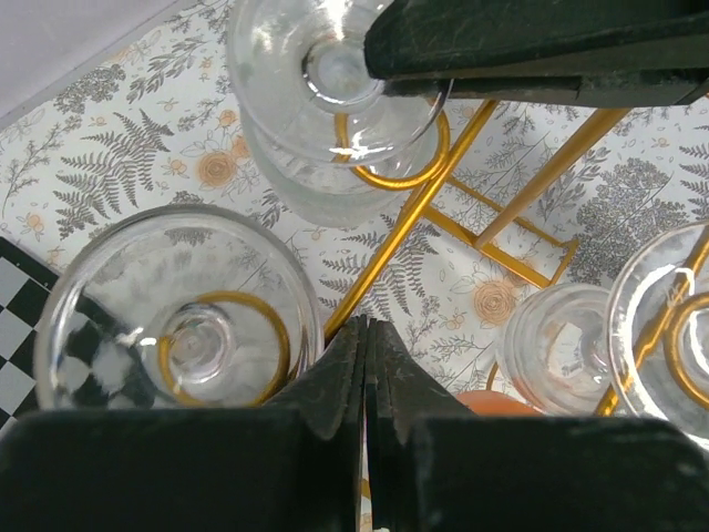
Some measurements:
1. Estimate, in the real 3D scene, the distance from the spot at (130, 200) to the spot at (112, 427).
52.0 centimeters
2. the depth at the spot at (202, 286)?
14.6 centimeters
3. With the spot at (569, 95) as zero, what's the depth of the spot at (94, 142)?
39.5 centimeters
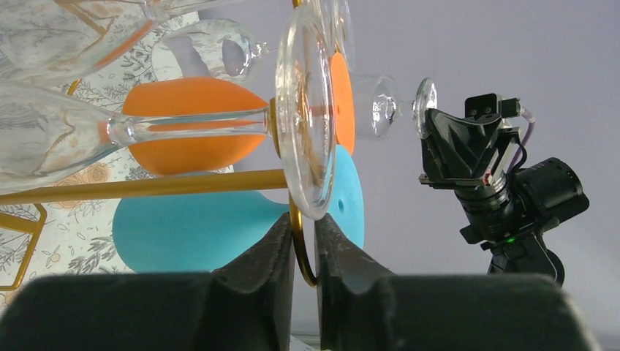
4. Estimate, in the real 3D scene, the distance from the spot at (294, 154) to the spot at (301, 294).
77.6 centimeters
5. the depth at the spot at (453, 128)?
31.8 centimeters
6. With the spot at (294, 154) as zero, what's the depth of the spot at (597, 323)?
54.8 centimeters
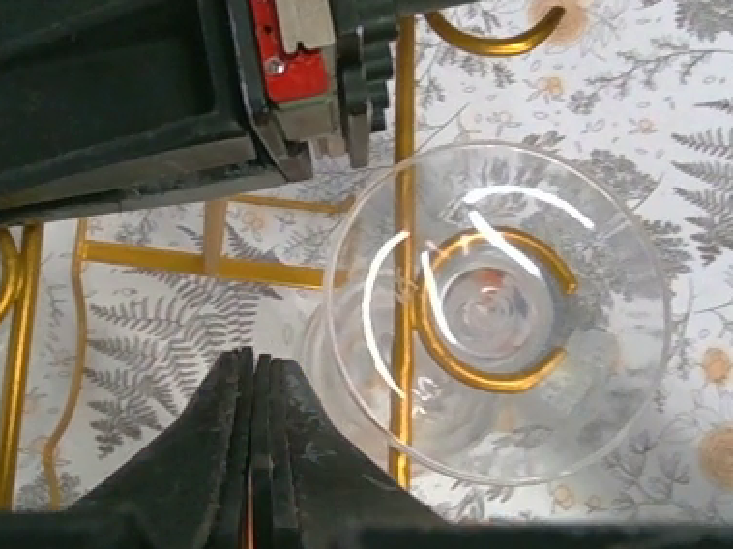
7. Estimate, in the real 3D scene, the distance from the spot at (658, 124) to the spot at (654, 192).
4.8 centimeters
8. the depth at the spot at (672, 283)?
54.6 centimeters
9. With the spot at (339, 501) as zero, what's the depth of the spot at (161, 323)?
40.6 centimeters
